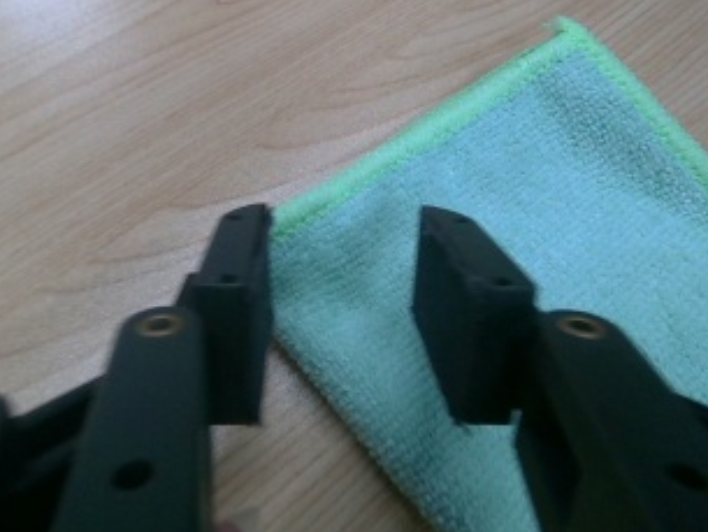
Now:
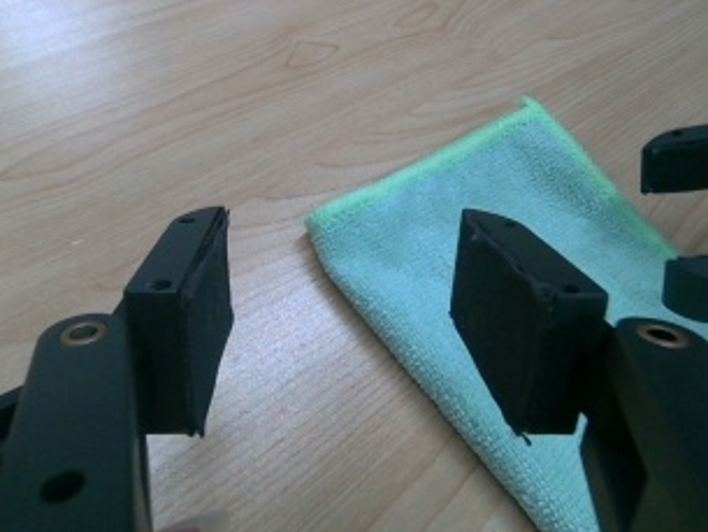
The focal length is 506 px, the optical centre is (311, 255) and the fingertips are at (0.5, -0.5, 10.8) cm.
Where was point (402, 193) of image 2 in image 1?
[373, 190]
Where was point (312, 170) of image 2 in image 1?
[250, 157]
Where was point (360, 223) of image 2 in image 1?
[308, 245]
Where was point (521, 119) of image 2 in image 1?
[555, 53]
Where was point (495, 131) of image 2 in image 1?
[516, 75]
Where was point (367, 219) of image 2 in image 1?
[319, 238]
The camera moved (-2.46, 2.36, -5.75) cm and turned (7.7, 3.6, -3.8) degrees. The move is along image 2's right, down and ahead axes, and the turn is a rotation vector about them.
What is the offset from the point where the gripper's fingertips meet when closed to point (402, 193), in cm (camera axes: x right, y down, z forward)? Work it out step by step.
In image 1: (373, 190)
Lens distortion: small
Without the rotation = (373, 190) rotated by (-7.7, -3.6, 3.8) degrees = (342, 262)
Disparity in y = 262 - 193 = 69 px
Pixels from centre = 262 - 255 = 7 px
Depth = (focal length * move down - pixels from centre * move ahead) / disparity = (506 * 2.36 - 7 * (-5.75)) / 69 = (1194.16 - (-40.25)) / 69 = 1234.41 / 69 = 17.9 cm
Right of the camera = (x - centre x) * depth / focal length = (402 - 311) * 17.9 / 506 = 3.2 cm
Down from the camera = (y - centre y) * depth / focal length = (193 - 255) * 17.9 / 506 = -2.2 cm
Offset = (right, down, depth) - fingertips = (3.2, -2.2, 17.9) - (0.5, -0.5, 10.8) = (2.7, -1.7, 7.1) cm
Between the fingers? no
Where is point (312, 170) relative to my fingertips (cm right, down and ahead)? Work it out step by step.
In image 1: (250, 157)
Lens distortion: small
Without the rotation = (250, 157) rotated by (-7.7, -3.6, 3.8) degrees = (223, 221)
Disparity in x = 223 - 312 = -89 px
Pixels from centre = 223 - 311 = -88 px
Depth = (focal length * move right - pixels from centre * move ahead) / disparity = (506 * (-2.46) - (-88) * (-5.75)) / (-89) = (-1244.76 - 506) / (-89) = -1750.76 / (-89) = 19.7 cm
Right of the camera = (x - centre x) * depth / focal length = (312 - 311) * 19.7 / 506 = 0.0 cm
Down from the camera = (y - centre y) * depth / focal length = (170 - 255) * 19.7 / 506 = -3.3 cm
Offset = (right, down, depth) - fingertips = (0.0, -3.3, 19.7) - (0.5, -0.5, 10.8) = (-0.5, -2.8, 8.9) cm
Between the fingers? no
